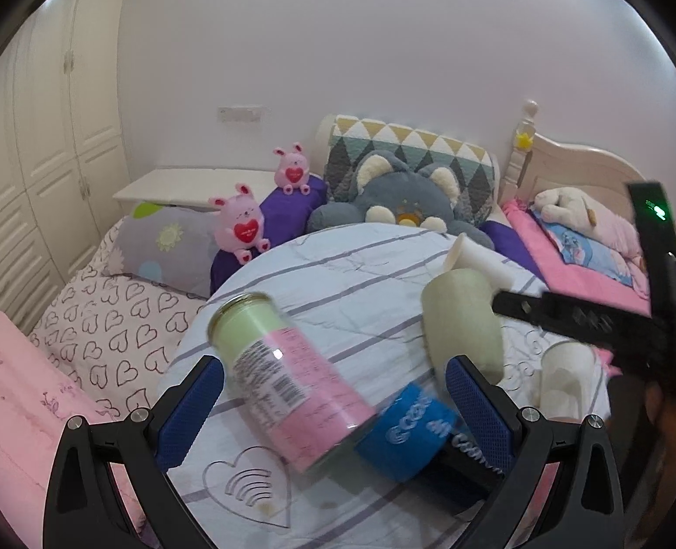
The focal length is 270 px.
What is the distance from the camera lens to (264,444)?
0.17 metres

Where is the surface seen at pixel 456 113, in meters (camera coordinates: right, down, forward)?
(0.495, -0.670, 0.896)

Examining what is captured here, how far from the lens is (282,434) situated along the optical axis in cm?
13.8

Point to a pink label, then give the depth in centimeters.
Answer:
(285, 381), 15.1 centimeters

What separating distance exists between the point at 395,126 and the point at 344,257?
2.782 feet

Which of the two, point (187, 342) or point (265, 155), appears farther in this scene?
point (265, 155)

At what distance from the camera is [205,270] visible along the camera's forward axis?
80.1cm

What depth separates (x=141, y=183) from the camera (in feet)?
3.65

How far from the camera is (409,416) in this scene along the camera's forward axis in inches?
5.57

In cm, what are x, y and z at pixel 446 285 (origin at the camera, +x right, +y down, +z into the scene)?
(10.3, 1.0, 24.1)

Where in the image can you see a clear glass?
(566, 377)

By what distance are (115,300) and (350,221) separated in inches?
35.51

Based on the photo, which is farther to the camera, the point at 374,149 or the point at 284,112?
the point at 284,112

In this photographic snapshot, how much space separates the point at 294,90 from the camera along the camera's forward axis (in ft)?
3.13

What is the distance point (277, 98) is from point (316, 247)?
3.265 feet

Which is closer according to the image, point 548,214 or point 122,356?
point 122,356

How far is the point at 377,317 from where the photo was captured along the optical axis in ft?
0.92

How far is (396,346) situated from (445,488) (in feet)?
0.50

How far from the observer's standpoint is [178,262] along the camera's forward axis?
0.81m
